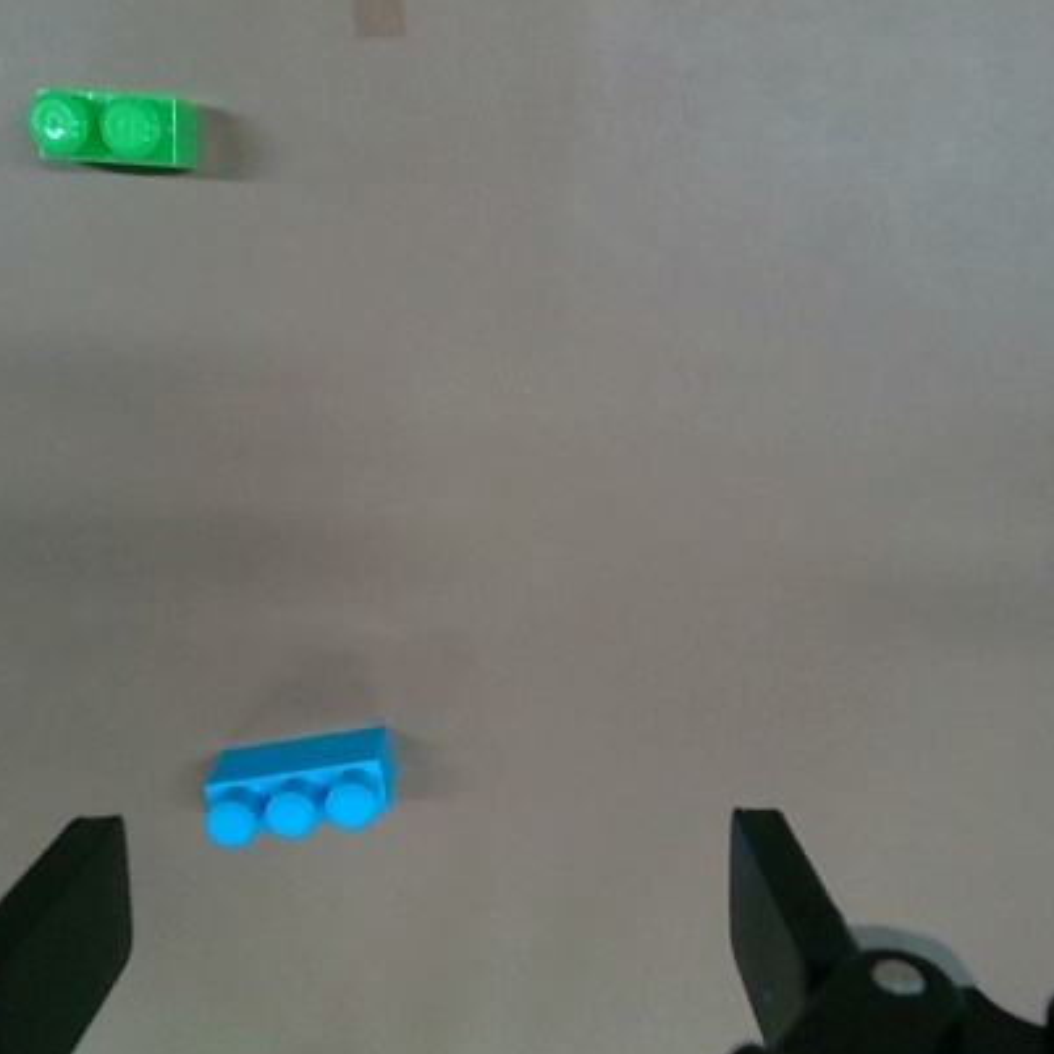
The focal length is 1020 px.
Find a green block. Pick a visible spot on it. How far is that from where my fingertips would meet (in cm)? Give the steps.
Where the fingertips would meet: at (434, 830), depth ≈ 16.4 cm
Green block: at (142, 132), depth ≈ 44.5 cm
Ahead = object depth − fingertip depth = 44.5 − 16.4 = 28.1 cm
Right of the fingertips ≈ -14.6 cm
Down from the fingertips ≈ -20.1 cm
Distance = √(ahead² + right² + down²) = √(28.1² + (-14.6)² + (-20.1)²) = 37.5 cm
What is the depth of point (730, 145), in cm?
50.0
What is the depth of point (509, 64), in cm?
49.1
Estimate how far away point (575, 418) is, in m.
0.53
